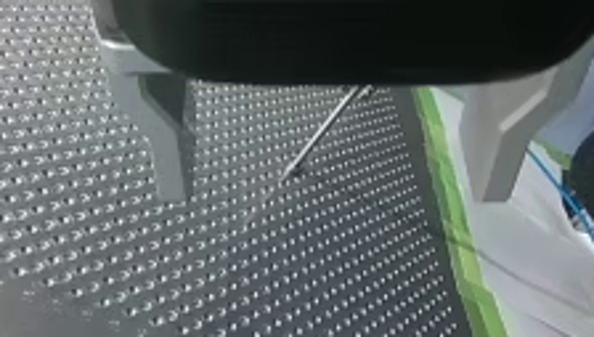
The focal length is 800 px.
How much more remote from the camera is the spot at (314, 234) than the spot at (99, 309)?
=> It's 205 millimeters farther away.
Give me the depth of the spot at (372, 195).
=> I'd say 852 millimeters.
Estimate the distance that separates the spot at (102, 218) and the spot at (470, 311).
=> Roughly 390 millimeters.
What's nearer the camera in this picture, the spot at (213, 226) or the spot at (552, 195)?
=> The nearer one is the spot at (213, 226).
